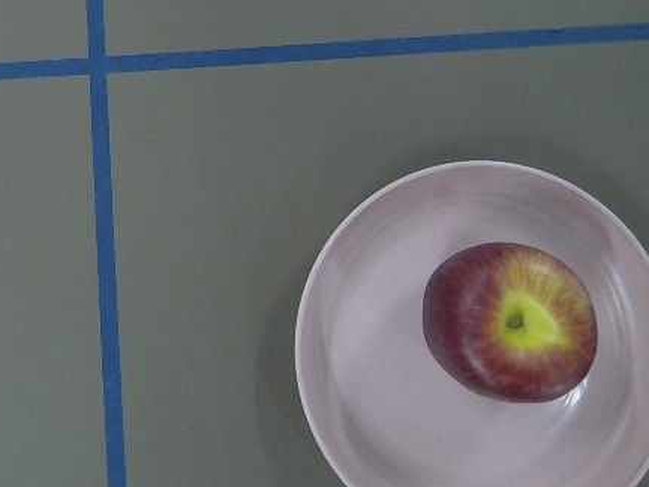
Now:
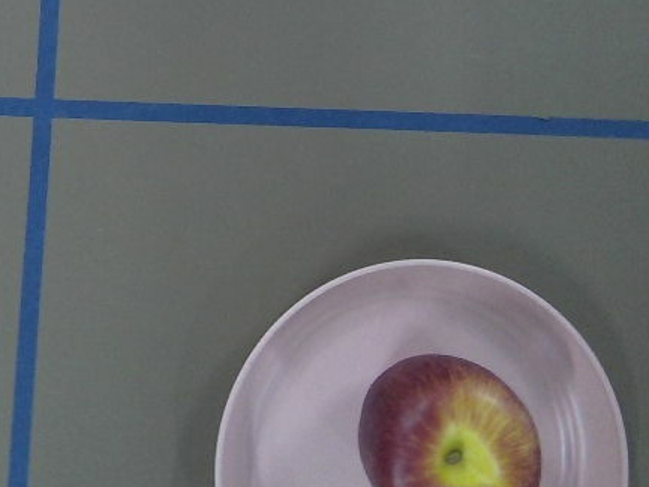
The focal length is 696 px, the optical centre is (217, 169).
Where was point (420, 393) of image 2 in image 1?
[477, 269]
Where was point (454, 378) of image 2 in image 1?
[507, 253]
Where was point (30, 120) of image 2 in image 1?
[86, 78]
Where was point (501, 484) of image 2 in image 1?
[562, 340]
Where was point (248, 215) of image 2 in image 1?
[295, 143]
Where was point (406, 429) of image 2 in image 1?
[469, 301]
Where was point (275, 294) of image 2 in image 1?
[328, 213]
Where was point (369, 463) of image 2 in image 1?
[437, 343]
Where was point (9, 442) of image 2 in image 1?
[98, 373]
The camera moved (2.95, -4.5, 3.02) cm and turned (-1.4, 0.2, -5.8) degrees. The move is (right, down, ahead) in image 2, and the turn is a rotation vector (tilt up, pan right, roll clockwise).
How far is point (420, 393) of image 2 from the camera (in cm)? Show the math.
Same point in image 1: (477, 269)
Lens distortion: small
Corrected for the turn = (477, 269) rotated by (1.4, -0.2, 5.8) degrees = (463, 277)
Shift in y = 277 - 393 = -116 px
Pixels from centre = 277 - 169 = 108 px
Depth = (focal length * move down - pixels from centre * move ahead) / shift = (696 * (-4.5) - 108 * 3.02) / (-116) = (-3132 - 326.16) / (-116) = -3458.16 / (-116) = 29.8 cm
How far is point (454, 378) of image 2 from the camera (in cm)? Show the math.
Same point in image 1: (507, 253)
Lens distortion: small
Corrected for the turn = (507, 253) rotated by (1.4, -0.2, 5.8) degrees = (494, 264)
Shift in y = 264 - 378 = -114 px
Pixels from centre = 264 - 169 = 95 px
Depth = (focal length * move down - pixels from centre * move ahead) / shift = (696 * (-4.5) - 95 * 3.02) / (-114) = (-3132 - 286.9) / (-114) = -3418.9 / (-114) = 30.0 cm
